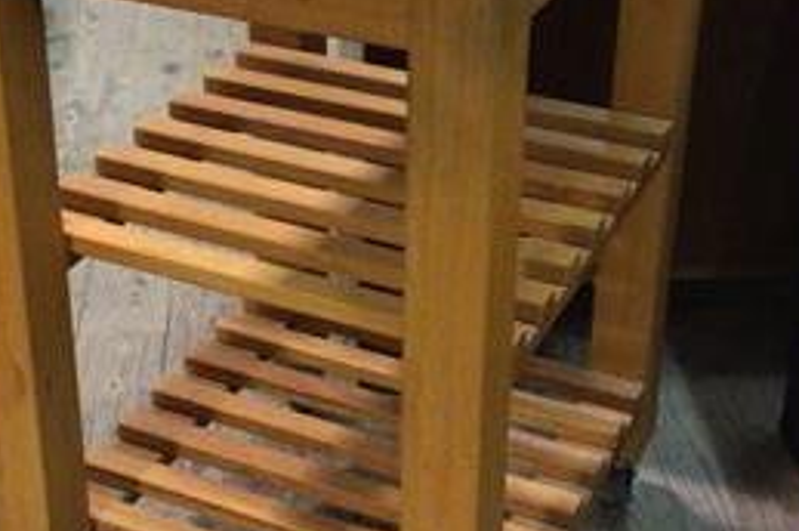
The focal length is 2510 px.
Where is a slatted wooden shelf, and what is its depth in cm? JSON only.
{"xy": [334, 192], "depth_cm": 222.4}
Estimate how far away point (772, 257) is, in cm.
270.6
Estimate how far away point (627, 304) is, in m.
2.457
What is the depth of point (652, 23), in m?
2.333
